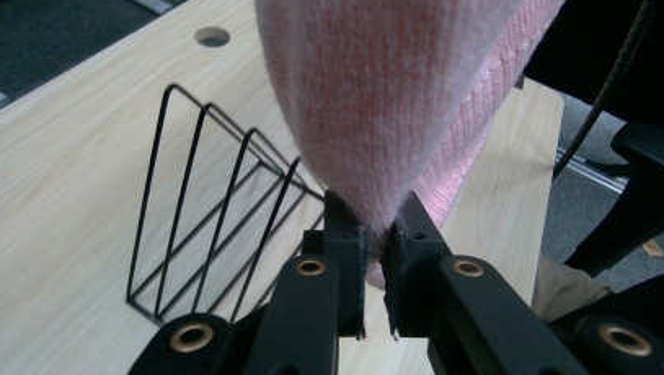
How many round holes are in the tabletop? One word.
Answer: One
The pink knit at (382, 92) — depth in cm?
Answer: roughly 7.2 centimeters
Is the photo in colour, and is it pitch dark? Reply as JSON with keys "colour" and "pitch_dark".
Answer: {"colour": true, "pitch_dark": false}
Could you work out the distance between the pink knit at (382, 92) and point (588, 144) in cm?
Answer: roughly 184.2 centimeters
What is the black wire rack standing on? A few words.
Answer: A light wooden table
